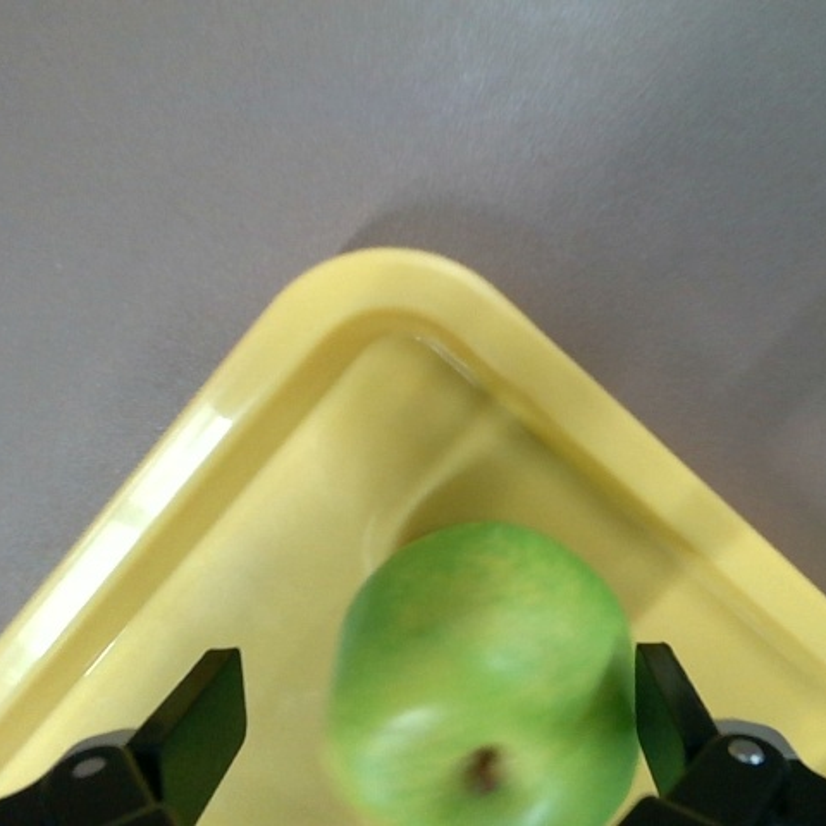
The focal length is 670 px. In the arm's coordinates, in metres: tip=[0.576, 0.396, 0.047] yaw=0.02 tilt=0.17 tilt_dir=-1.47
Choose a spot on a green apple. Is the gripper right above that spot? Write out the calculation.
Green apple: at (482, 706)
Where the gripper would land: (440, 658)
Error right in the picture ≈ 0.009 m
Error up in the picture ≈ 0.005 m (as if seen from straight overhead; perspective puts the point's pixel below the landing spot)
Picture right, in the arm's axes = (cos(yaw), sin(yaw)) = (cos(0.02), sin(0.02)) = (1.000, 0.020)
Picture up, in the arm's axes = (-sin(yaw), cos(yaw)) = (-0.020, 1.000)
Move = error right · picture right + error up · picture up = 0.009 · (1.000, 0.020) + 0.005 · (-0.020, 1.000) = (0.009, 0.005) m
Target = tip + move = (0.576, 0.396) + (0.009, 0.005) = (0.585, 0.401) m
Distance to move = √(0.009² + 0.005²) = 0.010 m
Lined up (within 0.02 m)? 0.010 < 0.02, so yes
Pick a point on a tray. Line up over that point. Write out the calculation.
Tray: at (389, 405)
Where the gripper would land: (440, 658)
Error right in the picture ≈ -0.014 m
Error up in the picture ≈ 0.053 m
Picture right, in the arm's axes = (cos(yaw), sin(yaw)) = (cos(0.02), sin(0.02)) = (1.000, 0.020)
Picture up, in the arm's axes = (-sin(yaw), cos(yaw)) = (-0.020, 1.000)
Move = error right · picture right + error up · picture up = -0.014 · (1.000, 0.020) + 0.053 · (-0.020, 1.000) = (-0.015, 0.053) m
Target = tip + move = (0.576, 0.396) + (-0.015, 0.053) = (0.561, 0.449) m
Distance to move = √((-0.015)² + 0.053²) = 0.055 m
Lined up already (within 0.02 m)? 0.055 ≥ 0.02, so no
